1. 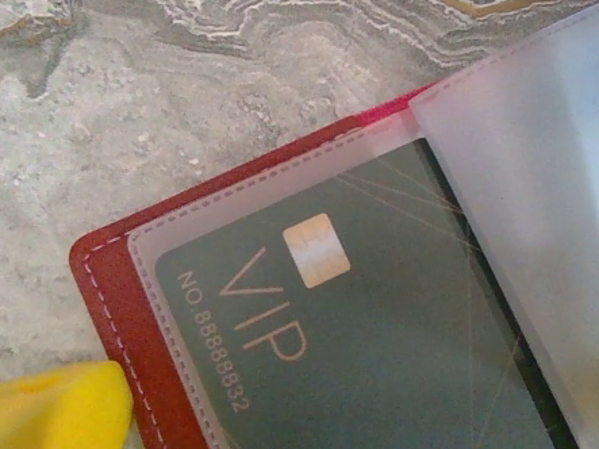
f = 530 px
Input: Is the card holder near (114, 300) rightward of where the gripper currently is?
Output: no
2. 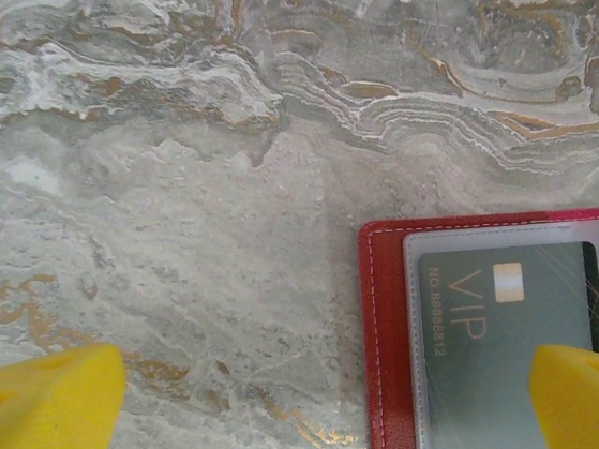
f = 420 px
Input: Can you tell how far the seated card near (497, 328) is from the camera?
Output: 11.9 cm
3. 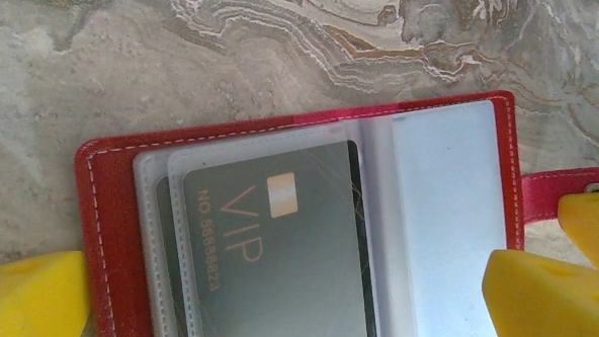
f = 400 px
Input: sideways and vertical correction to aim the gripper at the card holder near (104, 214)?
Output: 4.3 cm left, 1.2 cm up
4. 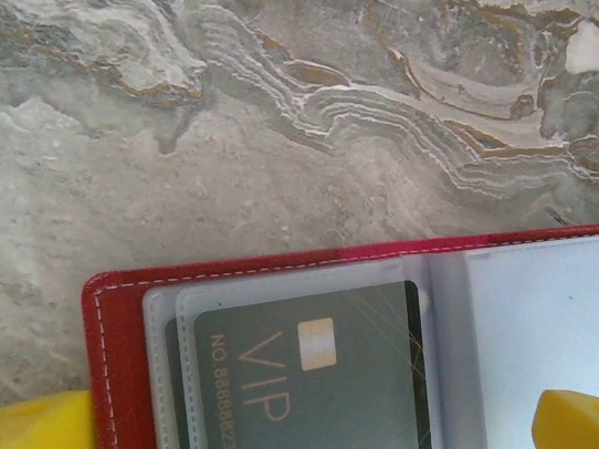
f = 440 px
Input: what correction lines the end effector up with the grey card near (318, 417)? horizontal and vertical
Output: 0.0 cm right, 0.4 cm down
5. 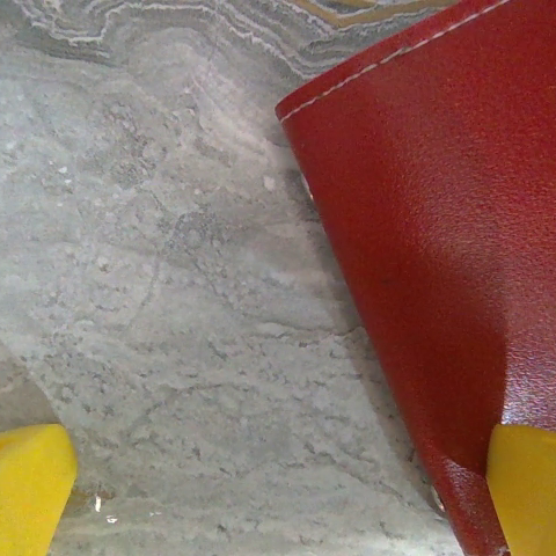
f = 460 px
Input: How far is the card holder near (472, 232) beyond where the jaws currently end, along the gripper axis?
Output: 0.8 cm
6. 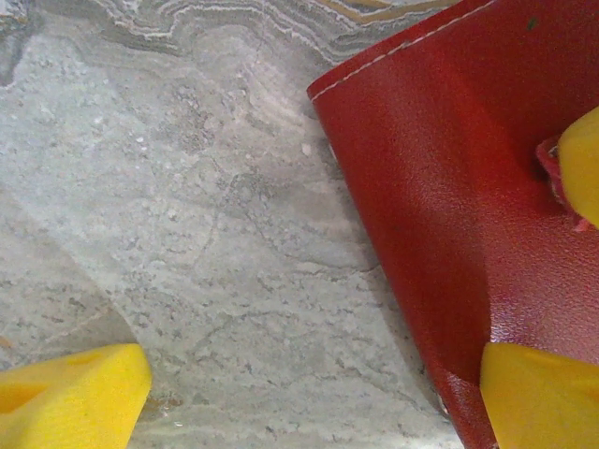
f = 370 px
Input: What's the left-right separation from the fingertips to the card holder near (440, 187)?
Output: 2.9 cm right
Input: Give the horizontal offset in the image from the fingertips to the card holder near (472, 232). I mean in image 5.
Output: 3.5 cm right
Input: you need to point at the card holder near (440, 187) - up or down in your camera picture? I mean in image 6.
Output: up
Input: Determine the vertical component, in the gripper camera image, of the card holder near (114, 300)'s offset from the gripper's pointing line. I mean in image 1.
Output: 1.2 cm up
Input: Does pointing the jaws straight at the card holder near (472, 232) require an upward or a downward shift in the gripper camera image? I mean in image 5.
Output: up
